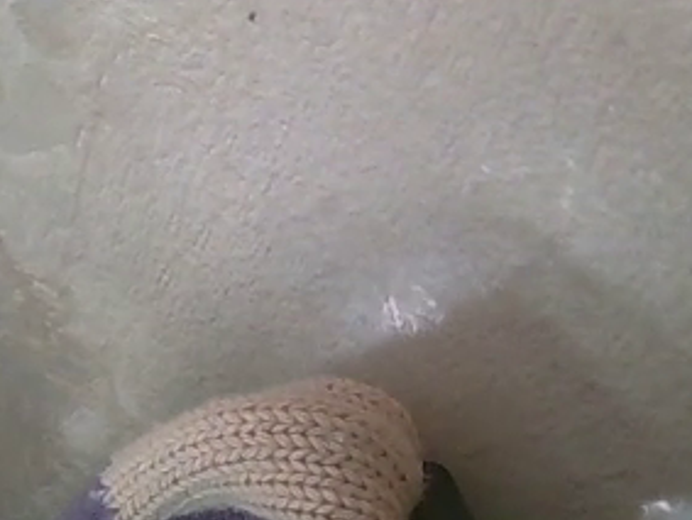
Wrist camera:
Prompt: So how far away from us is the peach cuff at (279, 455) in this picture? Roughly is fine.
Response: 8 centimetres

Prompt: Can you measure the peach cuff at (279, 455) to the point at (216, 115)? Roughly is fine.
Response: 5 centimetres

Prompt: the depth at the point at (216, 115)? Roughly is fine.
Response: 11 centimetres

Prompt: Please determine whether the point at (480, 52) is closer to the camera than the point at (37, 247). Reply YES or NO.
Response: YES

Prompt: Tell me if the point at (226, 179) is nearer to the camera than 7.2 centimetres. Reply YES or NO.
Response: NO

